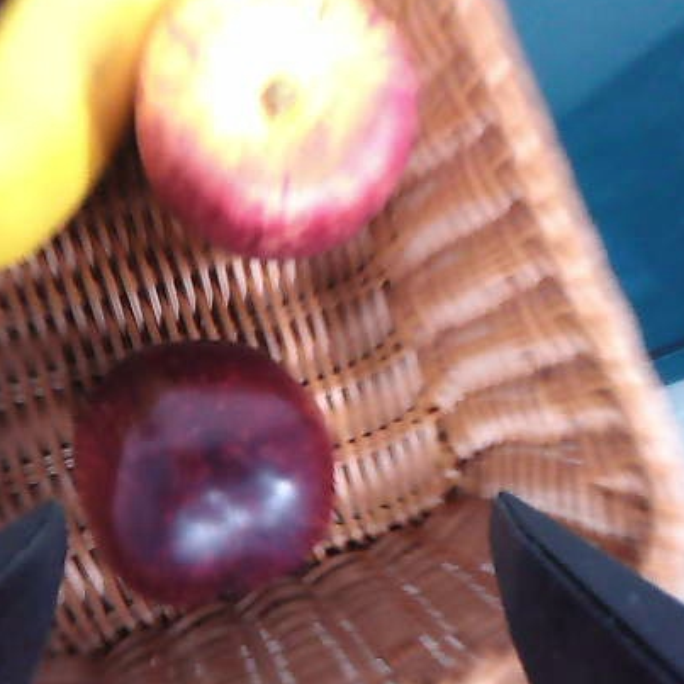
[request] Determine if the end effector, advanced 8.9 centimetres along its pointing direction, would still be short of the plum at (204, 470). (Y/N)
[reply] N.
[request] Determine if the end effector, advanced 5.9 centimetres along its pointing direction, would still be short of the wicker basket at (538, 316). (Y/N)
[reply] Y.
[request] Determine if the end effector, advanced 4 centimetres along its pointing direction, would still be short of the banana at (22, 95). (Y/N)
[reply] Y.
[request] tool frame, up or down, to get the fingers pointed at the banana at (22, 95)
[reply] up
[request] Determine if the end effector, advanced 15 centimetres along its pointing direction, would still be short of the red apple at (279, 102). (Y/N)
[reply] N.
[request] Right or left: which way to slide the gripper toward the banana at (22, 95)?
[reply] left
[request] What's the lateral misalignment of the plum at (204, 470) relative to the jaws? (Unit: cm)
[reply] 1.7 left
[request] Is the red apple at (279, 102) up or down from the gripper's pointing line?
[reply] up
